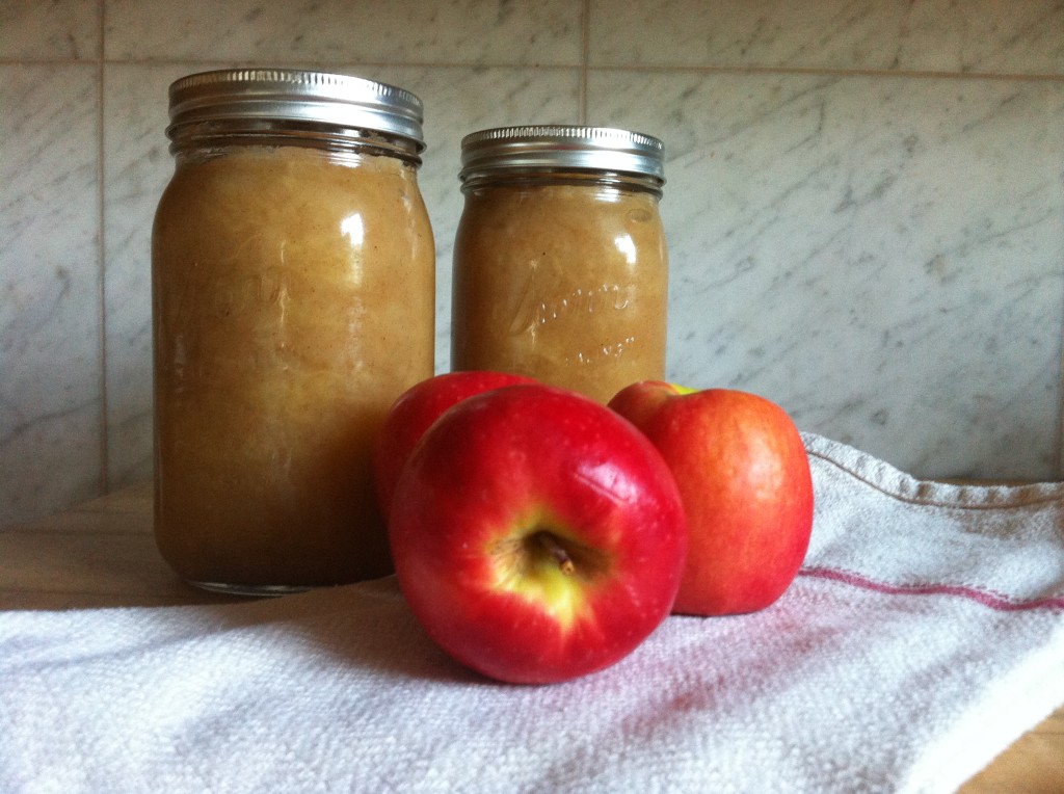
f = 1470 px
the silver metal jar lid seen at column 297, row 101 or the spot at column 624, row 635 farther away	The silver metal jar lid seen at column 297, row 101.
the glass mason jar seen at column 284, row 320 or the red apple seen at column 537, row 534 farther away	The glass mason jar.
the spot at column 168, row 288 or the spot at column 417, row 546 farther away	The spot at column 168, row 288.
